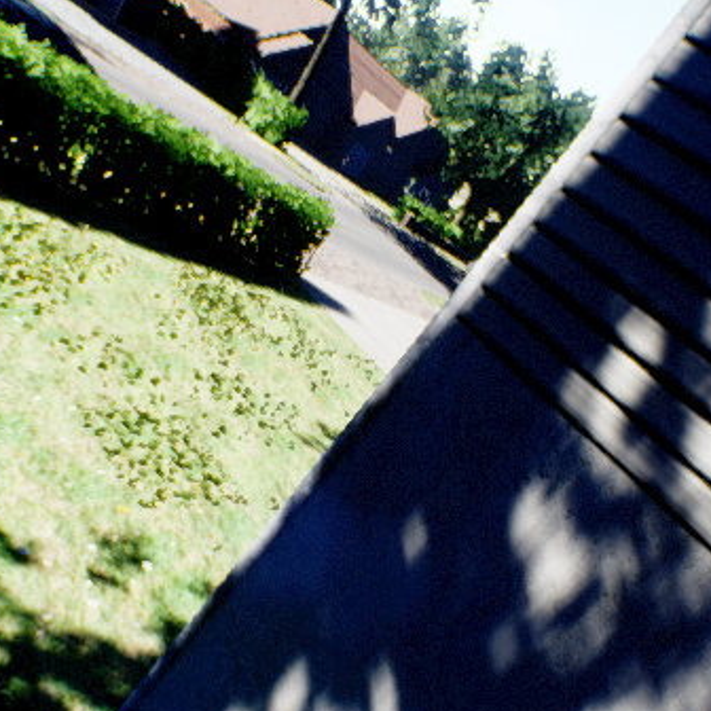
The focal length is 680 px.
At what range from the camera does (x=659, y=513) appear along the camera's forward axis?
2.48 metres

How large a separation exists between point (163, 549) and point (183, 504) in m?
0.76

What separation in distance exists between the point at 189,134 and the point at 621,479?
12513 millimetres

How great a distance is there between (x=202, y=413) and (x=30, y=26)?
9.69 m

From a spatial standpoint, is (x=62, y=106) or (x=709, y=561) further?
(x=62, y=106)

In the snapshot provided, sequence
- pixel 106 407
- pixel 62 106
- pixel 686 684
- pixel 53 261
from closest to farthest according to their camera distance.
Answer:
pixel 686 684 → pixel 106 407 → pixel 53 261 → pixel 62 106

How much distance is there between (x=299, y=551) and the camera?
11.0ft

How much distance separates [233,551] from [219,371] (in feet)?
12.3

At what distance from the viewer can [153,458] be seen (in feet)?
23.0

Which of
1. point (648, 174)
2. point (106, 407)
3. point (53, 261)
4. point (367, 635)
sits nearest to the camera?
point (648, 174)

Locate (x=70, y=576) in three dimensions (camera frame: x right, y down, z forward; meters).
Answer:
(-2.20, 1.72, 5.04)

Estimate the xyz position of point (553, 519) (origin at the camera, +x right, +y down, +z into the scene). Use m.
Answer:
(0.79, 0.67, 2.68)

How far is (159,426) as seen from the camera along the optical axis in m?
7.60

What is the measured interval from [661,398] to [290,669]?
85.2 inches

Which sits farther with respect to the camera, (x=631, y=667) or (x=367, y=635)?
(x=367, y=635)

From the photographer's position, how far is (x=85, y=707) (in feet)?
13.8

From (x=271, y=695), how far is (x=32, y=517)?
298 centimetres

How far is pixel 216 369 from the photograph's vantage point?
9.81m

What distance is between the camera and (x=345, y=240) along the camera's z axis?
88.1 ft

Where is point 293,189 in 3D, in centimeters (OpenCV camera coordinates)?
(-146, -374, 1595)

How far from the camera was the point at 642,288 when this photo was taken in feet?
8.67

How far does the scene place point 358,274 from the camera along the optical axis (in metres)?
22.5

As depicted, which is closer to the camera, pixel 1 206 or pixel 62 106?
pixel 1 206
